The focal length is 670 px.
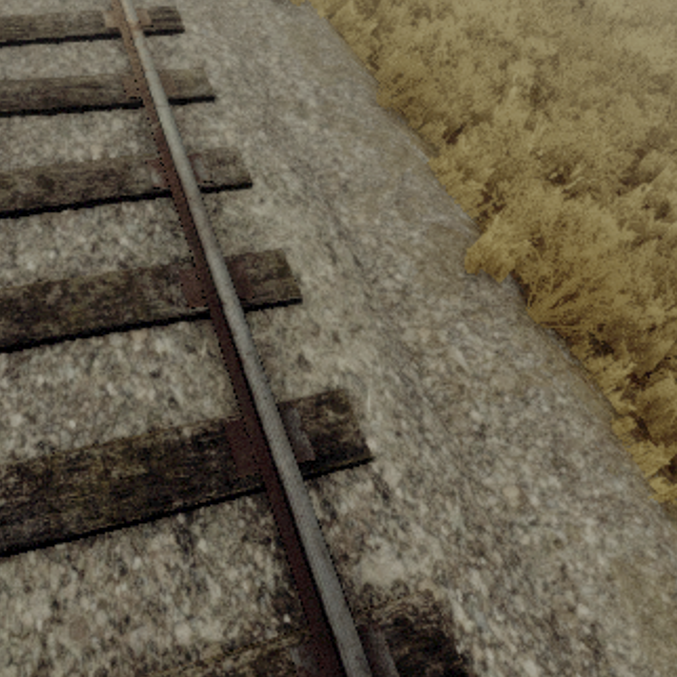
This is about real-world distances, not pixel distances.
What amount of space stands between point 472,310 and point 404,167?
1370 millimetres

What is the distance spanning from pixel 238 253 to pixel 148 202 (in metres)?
0.70

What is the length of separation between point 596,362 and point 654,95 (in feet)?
12.2

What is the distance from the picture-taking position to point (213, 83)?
16.5 ft

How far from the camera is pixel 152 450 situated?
10.5 feet

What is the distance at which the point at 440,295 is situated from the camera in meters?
4.46

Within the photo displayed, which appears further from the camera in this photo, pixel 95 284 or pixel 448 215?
pixel 448 215

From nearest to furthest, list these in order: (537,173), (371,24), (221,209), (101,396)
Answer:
(101,396), (221,209), (537,173), (371,24)

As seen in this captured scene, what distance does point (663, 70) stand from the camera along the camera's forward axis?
7050 mm

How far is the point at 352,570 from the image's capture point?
3201 mm

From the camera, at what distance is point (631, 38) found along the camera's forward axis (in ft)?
23.4

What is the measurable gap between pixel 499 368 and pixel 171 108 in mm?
2916

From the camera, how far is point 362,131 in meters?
5.30

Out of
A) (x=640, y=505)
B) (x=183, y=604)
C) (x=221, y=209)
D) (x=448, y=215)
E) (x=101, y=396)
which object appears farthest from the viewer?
(x=448, y=215)

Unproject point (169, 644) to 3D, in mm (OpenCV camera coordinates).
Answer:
(-700, 1200, 2855)

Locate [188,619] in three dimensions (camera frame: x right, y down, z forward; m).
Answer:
(-0.64, 1.13, 2.92)

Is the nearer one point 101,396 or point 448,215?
point 101,396

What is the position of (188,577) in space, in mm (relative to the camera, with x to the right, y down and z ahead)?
(-661, 993, 3002)

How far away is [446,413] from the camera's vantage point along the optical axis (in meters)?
3.97

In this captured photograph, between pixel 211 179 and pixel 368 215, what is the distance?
1150 mm

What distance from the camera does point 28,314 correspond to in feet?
11.3

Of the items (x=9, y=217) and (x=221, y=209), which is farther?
(x=221, y=209)

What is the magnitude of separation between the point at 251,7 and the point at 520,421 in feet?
15.0
